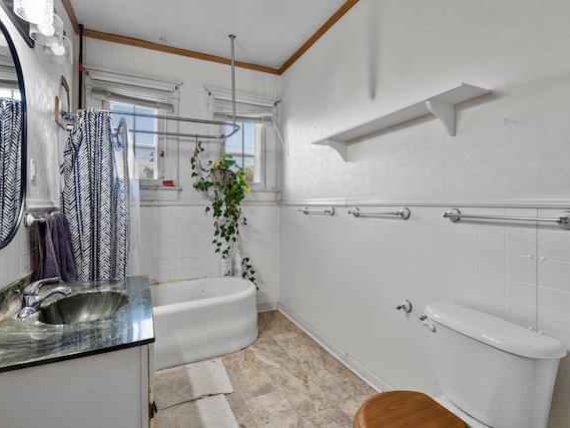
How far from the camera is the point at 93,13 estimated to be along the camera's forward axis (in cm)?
224

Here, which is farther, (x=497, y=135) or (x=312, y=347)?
(x=312, y=347)

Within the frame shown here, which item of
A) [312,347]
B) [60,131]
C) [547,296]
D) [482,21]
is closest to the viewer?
[547,296]

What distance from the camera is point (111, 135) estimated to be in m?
1.95

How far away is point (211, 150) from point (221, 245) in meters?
0.95

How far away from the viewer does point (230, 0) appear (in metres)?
2.11

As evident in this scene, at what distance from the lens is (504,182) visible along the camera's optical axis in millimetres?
1219

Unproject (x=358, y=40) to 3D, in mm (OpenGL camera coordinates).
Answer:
(502, 1194, -2034)

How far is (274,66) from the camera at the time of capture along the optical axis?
315 centimetres

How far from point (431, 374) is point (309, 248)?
1.35 m

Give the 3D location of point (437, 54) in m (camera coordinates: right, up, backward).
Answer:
(0.76, 0.80, -1.49)

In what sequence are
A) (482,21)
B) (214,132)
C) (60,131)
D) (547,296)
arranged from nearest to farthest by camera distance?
1. (547,296)
2. (482,21)
3. (60,131)
4. (214,132)

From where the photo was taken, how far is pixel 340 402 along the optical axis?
1.77 m

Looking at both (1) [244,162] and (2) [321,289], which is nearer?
(2) [321,289]

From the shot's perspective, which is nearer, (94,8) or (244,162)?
(94,8)

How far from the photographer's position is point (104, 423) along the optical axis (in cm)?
87

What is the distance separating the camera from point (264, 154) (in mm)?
3201

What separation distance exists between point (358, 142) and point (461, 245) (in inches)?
38.1

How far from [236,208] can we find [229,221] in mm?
141

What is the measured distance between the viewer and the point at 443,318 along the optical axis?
121 cm

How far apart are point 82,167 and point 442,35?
2.15 m

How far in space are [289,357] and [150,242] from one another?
5.20ft

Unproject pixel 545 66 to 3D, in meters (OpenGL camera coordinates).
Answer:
(0.95, 0.54, -1.09)
